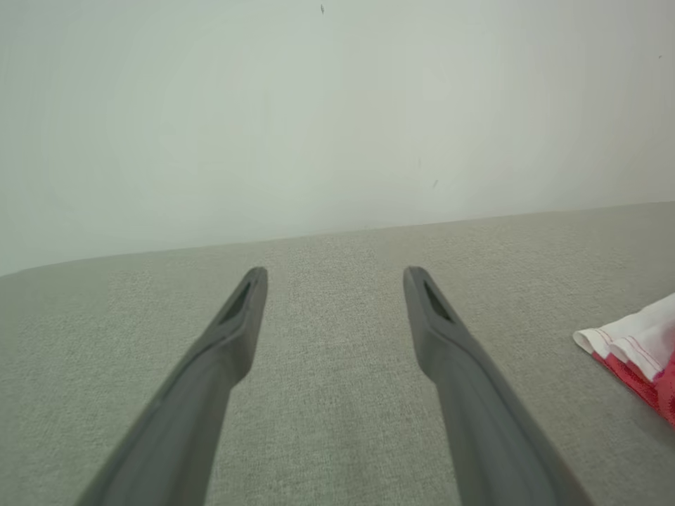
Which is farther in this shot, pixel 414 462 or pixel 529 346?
pixel 529 346

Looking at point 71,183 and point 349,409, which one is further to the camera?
point 71,183

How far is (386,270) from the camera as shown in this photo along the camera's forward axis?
0.31 metres

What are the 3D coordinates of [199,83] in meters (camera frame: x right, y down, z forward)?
(-0.176, -0.217, 0.425)

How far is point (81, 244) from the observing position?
1.612 ft

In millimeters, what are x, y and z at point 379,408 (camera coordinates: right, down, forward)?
(22, 84, 187)

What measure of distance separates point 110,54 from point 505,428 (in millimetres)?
526

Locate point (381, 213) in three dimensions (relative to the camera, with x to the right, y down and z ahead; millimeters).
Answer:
(71, -64, 558)

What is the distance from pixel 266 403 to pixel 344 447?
0.05m

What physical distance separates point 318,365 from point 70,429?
0.455ft

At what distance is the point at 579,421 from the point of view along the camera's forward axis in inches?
7.02

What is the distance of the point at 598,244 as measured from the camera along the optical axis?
1.121ft

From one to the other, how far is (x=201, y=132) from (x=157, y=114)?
2.28 inches

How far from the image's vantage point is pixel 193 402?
2.51 inches

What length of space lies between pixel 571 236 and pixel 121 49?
0.56 metres

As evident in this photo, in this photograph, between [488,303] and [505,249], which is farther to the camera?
[505,249]

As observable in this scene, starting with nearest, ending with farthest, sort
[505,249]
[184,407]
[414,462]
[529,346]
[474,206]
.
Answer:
[184,407]
[414,462]
[529,346]
[505,249]
[474,206]

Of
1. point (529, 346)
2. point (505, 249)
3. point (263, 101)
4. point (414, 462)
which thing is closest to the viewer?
point (414, 462)

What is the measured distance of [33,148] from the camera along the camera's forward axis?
0.42 metres

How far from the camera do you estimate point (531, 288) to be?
0.28 m

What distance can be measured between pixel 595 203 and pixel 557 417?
1.949 feet

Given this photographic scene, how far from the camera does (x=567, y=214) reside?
43.1 cm

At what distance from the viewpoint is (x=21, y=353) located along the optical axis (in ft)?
0.76
